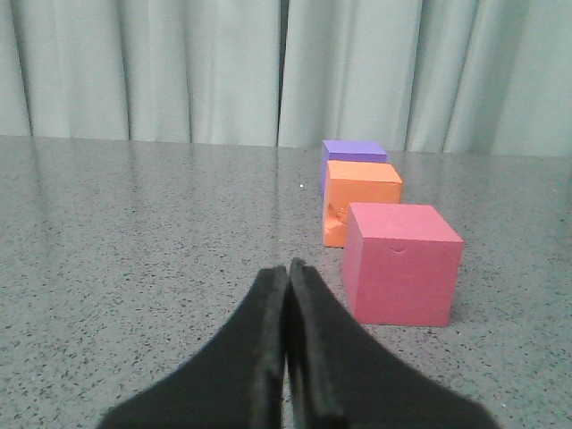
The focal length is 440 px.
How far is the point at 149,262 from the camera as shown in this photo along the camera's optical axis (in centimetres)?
34.1

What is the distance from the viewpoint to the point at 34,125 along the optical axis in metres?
0.72

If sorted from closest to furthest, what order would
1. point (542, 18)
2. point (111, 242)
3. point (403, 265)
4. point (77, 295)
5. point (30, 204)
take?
point (403, 265) < point (77, 295) < point (111, 242) < point (30, 204) < point (542, 18)

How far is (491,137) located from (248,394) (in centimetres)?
76.9

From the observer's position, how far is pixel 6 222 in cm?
40.0

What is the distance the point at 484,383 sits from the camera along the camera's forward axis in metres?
0.23

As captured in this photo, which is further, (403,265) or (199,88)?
(199,88)

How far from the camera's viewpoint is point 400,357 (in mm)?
250

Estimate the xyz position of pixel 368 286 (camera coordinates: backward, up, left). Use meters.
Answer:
(-0.268, -0.056, -0.050)

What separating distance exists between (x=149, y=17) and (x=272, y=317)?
663mm

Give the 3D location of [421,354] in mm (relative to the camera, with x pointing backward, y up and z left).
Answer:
(-254, -92, -77)

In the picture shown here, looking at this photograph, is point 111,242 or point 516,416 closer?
point 516,416

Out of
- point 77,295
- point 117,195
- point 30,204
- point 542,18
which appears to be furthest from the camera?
point 542,18

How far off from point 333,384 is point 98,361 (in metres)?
0.21

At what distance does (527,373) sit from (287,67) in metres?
0.55

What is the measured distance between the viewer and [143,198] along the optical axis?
470mm

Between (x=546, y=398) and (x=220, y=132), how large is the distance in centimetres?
59.1

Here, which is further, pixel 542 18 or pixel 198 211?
pixel 542 18

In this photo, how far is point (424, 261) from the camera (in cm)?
26.1

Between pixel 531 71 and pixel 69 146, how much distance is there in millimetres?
729

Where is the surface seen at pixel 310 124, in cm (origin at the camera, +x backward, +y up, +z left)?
(-72.3, 11.6, -3.9)

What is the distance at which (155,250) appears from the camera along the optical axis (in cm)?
35.9

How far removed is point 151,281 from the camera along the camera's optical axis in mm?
315
